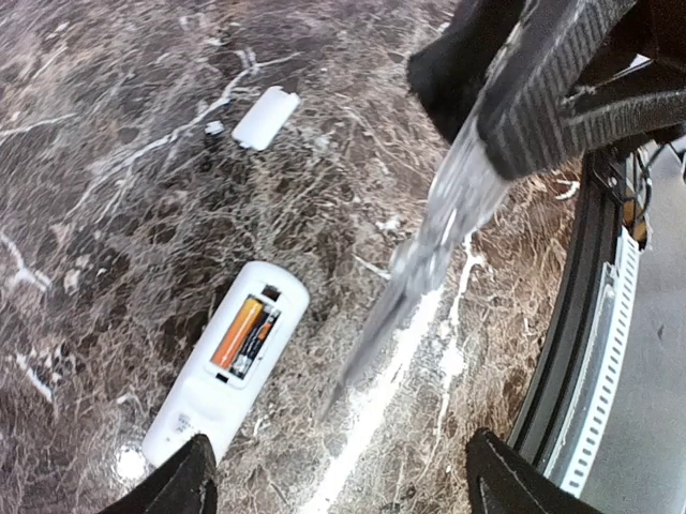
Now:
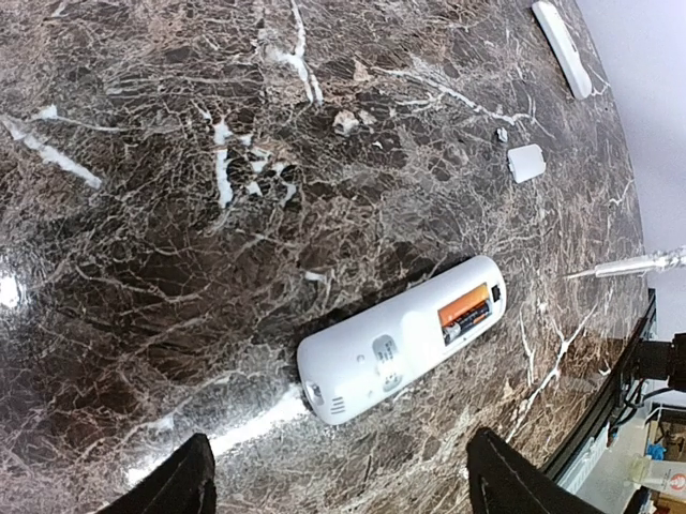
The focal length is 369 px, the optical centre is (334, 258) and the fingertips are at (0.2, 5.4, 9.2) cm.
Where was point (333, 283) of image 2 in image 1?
[137, 393]
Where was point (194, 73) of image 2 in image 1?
out of view
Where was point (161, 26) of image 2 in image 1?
out of view
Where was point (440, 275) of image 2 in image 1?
[211, 320]
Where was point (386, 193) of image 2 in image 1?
[129, 299]
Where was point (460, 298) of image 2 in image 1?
[227, 333]
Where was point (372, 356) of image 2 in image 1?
[173, 434]
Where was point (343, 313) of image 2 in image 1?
[157, 406]
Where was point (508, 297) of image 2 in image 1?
[324, 260]
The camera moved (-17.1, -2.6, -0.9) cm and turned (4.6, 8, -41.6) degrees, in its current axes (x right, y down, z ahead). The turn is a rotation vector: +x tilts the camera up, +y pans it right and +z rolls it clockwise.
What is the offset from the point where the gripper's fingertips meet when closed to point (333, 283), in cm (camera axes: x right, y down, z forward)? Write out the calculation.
Match in image 1: (137, 393)
Lens distortion: too large to triangulate
Depth ~ 17.6 cm
Right of the camera = (x - centre x) * depth / focal length = (333 - 334) * 17.6 / 369 = 0.0 cm
Down from the camera = (y - centre y) * depth / focal length = (283 - 258) * 17.6 / 369 = 1.2 cm
Offset = (right, down, depth) - fingertips = (0.0, 1.2, 17.6) - (0.2, 5.4, 9.2) = (-0.2, -4.2, 8.4) cm
Between the fingers? no
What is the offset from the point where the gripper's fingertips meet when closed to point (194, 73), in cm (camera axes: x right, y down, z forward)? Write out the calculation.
Match in image 1: out of view, so can't triangulate
Depth ~ 14.4 cm
Right of the camera ~ -6.3 cm
Down from the camera ~ -8.4 cm
Offset = (right, down, depth) - fingertips = (-6.3, -8.4, 14.4) - (0.2, 5.4, 9.2) = (-6.5, -13.8, 5.2) cm
Between the fingers? no
